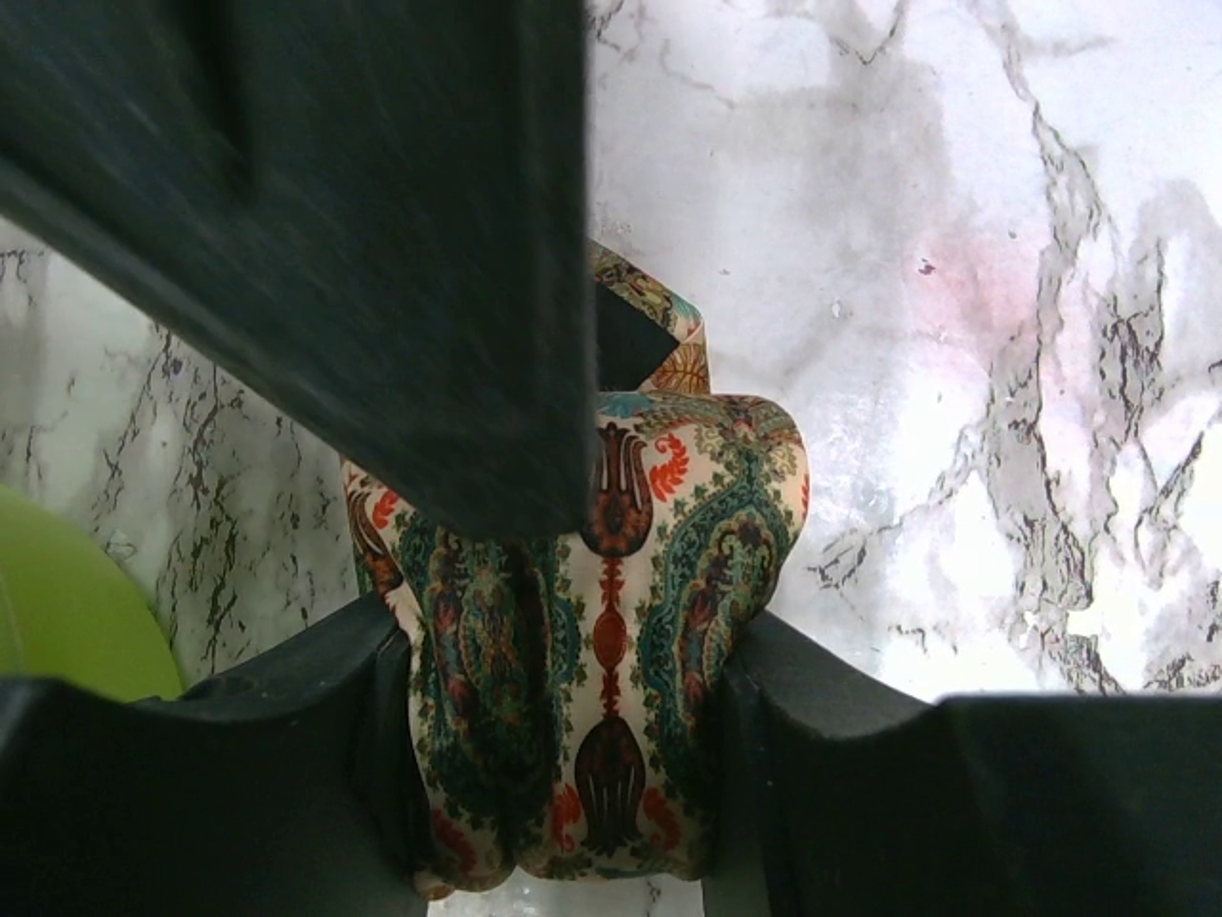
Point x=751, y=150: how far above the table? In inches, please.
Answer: About 0.0 in.
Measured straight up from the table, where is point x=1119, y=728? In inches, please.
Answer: About 4.7 in.
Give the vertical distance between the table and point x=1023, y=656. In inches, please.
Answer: About 0.0 in.
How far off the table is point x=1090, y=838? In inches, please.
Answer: About 4.8 in.
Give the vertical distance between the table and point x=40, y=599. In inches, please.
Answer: About 1.6 in.
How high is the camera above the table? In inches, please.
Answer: About 6.1 in.
